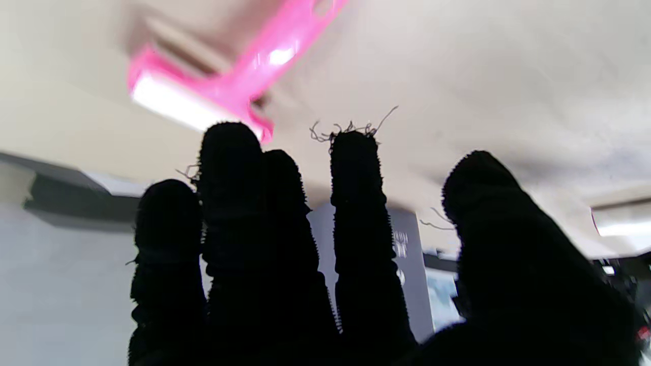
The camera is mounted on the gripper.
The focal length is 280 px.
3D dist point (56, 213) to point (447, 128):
64 cm
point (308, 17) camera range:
15 cm
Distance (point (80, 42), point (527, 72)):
35 cm
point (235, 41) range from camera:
20 cm
